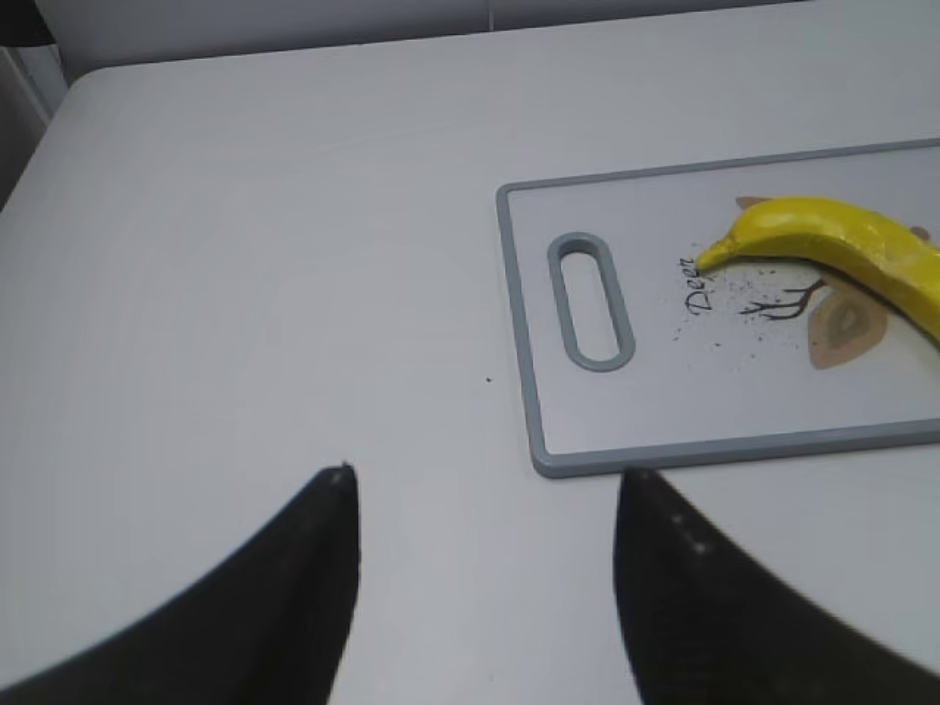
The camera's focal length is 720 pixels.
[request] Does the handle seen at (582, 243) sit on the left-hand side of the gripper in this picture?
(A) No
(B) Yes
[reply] (A) No
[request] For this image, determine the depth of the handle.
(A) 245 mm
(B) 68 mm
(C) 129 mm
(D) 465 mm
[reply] (D) 465 mm
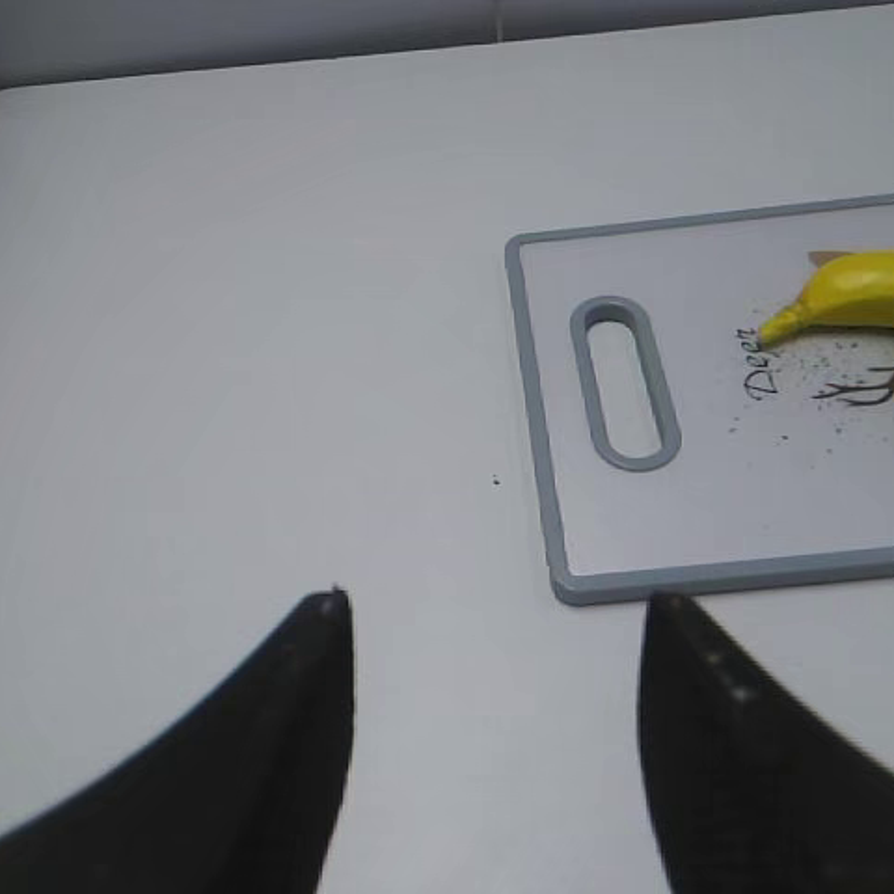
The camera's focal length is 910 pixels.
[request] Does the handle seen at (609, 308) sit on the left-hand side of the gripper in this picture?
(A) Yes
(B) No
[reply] (B) No
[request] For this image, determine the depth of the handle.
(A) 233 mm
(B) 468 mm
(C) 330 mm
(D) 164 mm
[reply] (B) 468 mm
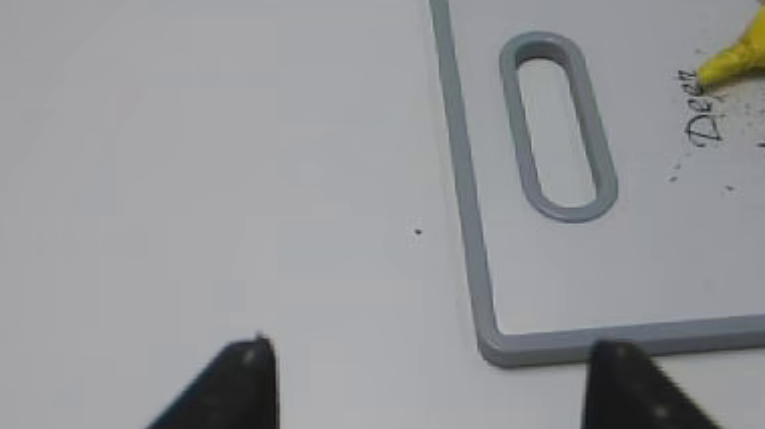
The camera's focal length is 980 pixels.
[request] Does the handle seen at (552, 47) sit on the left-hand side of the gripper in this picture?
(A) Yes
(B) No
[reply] (B) No
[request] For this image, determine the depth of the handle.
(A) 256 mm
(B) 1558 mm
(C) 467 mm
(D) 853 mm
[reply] (C) 467 mm
